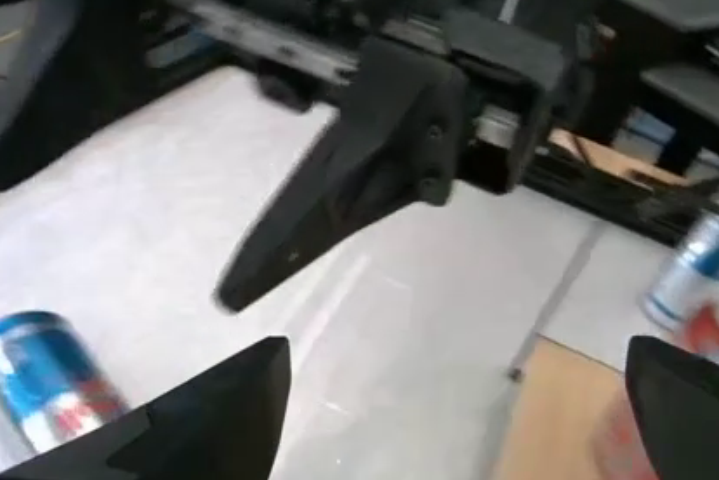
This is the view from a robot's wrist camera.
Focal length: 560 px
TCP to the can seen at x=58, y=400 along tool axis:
0.141 m.
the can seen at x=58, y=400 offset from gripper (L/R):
Left: 0.182 m.
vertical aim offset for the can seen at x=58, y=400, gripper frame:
Down: 0.105 m.
